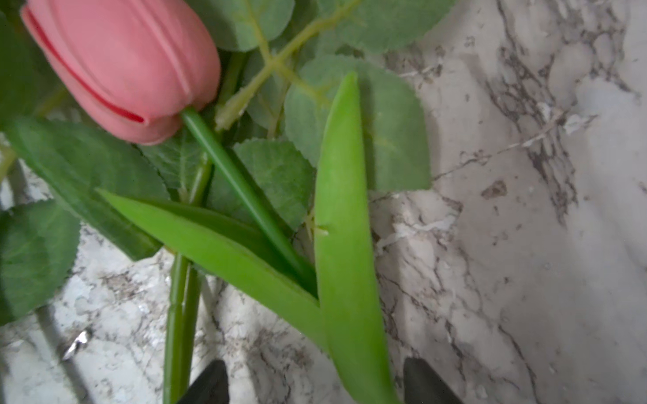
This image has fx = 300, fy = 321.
Prompt: What's the depth to the pink tulip bud @ (122, 39)?
A: 0.032 m B: 0.015 m C: 0.068 m
Response: C

Prompt: Based on this photo, what's the distance between point (589, 131) and the pink tulip bud @ (122, 39)?
A: 0.165 m B: 0.348 m
Response: A

Prompt: how far away is point (511, 1) from the camera in this shot
A: 0.059 m B: 0.121 m
Response: B

Prompt: What distance is point (510, 95) from the camera at?
A: 0.121 m B: 0.387 m C: 0.217 m D: 0.068 m
Response: A

Prompt: Of point (589, 131) and point (105, 382), which one is farther from the camera?
A: point (589, 131) B: point (105, 382)
Response: A

Prompt: Find the distance between point (294, 392) and the camera.
A: 0.192 m B: 0.111 m C: 0.037 m D: 0.064 m
Response: B

Prompt: At what distance from the camera does point (290, 347) appear?
A: 0.054 m B: 0.227 m C: 0.111 m D: 0.026 m
Response: C

